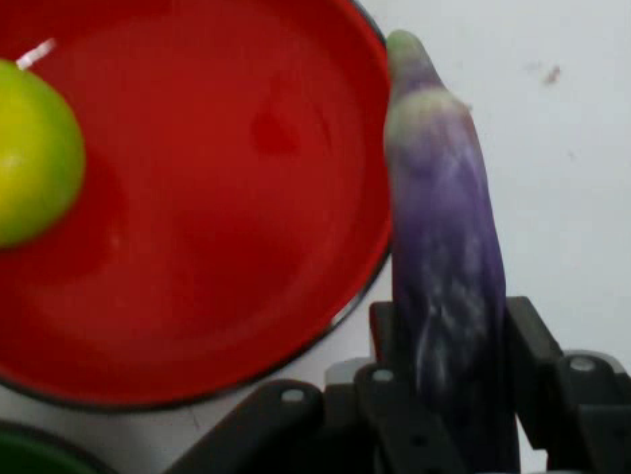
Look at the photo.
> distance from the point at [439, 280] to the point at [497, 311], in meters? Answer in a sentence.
The straight-line distance between the point at [439, 280] and the point at [497, 311] is 0.015 m.
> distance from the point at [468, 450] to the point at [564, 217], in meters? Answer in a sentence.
The straight-line distance between the point at [468, 450] and the point at [564, 217] is 0.252 m.
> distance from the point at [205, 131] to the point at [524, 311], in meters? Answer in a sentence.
The straight-line distance between the point at [205, 131] and the point at [524, 311] is 0.261 m.
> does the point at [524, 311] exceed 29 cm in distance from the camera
No.
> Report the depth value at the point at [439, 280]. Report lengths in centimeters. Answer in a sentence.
From the viewpoint of this photo, the point at [439, 280] is 18.4 cm away.
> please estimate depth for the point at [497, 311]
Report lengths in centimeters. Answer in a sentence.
The z-distance from the camera to the point at [497, 311] is 18.5 cm.
